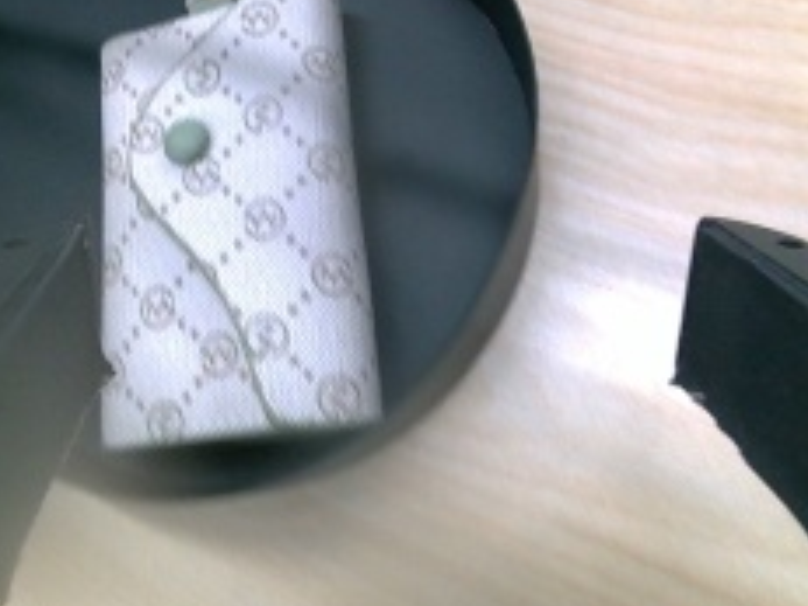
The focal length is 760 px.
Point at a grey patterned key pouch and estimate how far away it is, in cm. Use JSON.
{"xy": [236, 306], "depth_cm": 15.8}
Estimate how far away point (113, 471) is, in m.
0.177
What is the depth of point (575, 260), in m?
0.164
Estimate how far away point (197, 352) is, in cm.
15.8
